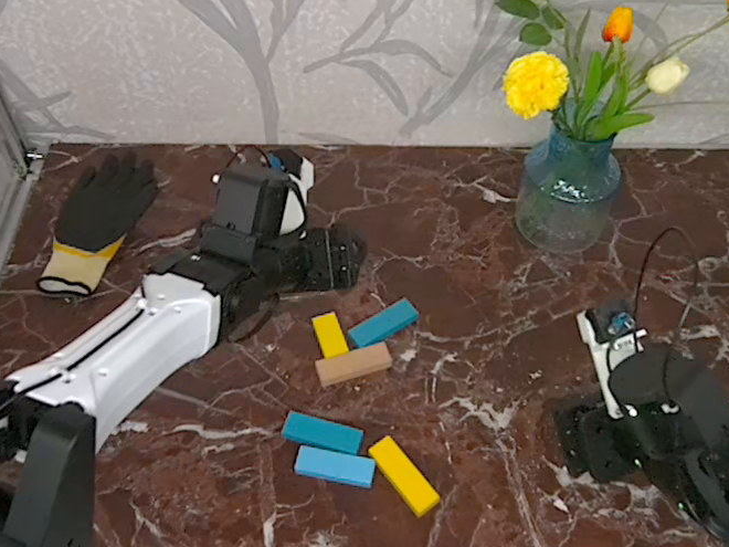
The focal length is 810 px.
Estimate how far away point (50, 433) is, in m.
0.465
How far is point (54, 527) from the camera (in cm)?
46.4
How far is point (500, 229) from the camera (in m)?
1.143
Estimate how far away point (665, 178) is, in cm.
120.6
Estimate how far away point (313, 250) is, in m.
0.819
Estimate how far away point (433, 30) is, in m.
1.120
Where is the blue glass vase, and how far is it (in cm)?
(566, 196), 102.7 cm
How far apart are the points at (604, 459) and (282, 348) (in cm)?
46.4
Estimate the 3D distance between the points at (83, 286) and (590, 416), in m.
0.685
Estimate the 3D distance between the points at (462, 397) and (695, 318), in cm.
33.0
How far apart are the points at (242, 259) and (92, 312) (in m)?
0.426
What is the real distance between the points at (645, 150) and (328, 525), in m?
0.734
